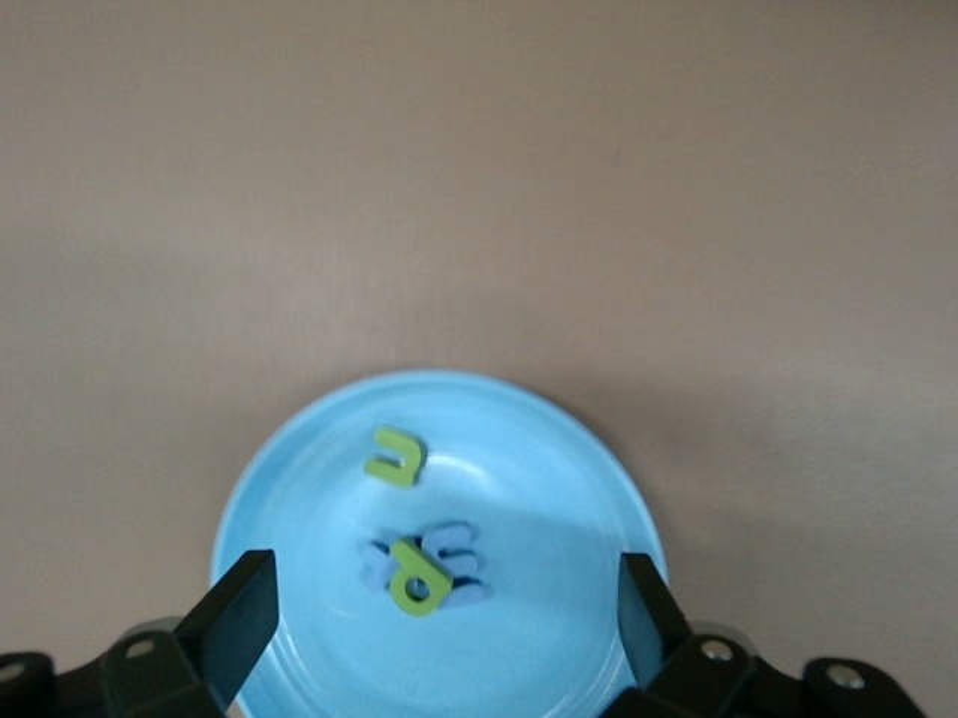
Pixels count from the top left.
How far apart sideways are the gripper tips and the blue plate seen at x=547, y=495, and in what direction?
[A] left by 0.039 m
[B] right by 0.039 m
B
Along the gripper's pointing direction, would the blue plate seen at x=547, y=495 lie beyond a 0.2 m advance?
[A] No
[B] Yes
A
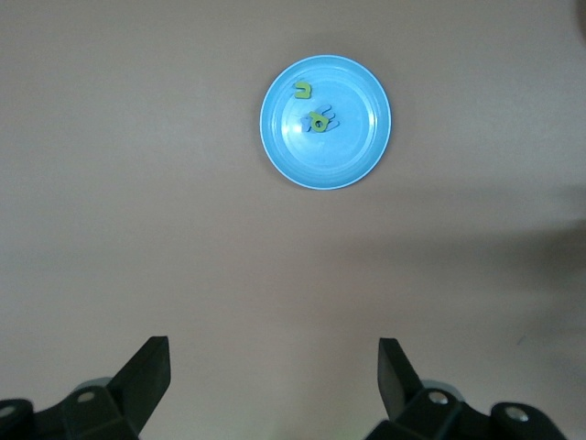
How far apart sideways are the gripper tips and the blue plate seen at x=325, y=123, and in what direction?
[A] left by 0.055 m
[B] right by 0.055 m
B
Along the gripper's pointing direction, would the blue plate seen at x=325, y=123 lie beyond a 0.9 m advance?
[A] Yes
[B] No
B
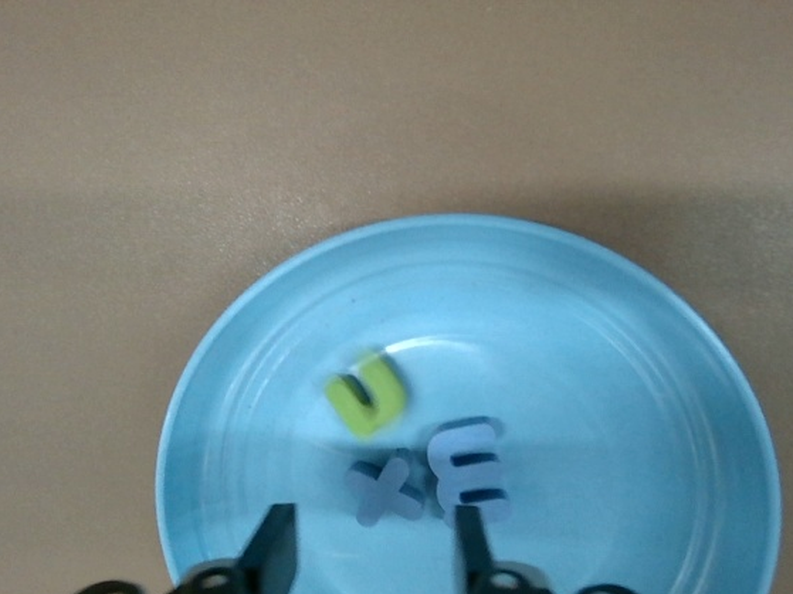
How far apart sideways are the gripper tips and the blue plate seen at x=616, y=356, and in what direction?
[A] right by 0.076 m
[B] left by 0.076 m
A
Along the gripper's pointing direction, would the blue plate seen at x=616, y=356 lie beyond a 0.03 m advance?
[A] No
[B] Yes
A
